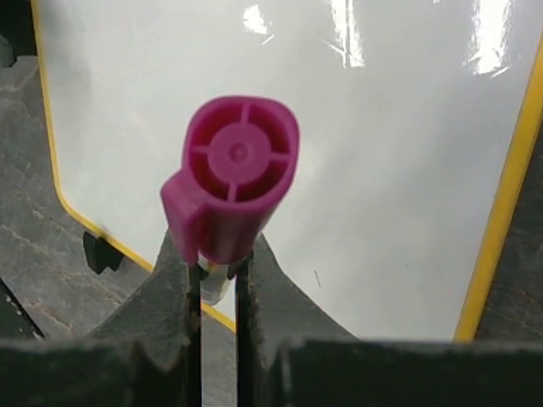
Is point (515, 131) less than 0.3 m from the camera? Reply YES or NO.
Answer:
YES
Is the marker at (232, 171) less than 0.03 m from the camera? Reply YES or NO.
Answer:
NO
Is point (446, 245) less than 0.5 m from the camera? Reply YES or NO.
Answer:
YES
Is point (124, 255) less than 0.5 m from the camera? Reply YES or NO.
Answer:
YES
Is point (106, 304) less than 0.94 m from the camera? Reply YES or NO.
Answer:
YES
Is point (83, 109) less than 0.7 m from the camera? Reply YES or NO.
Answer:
YES
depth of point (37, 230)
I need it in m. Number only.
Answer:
0.442
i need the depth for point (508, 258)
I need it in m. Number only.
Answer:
0.275
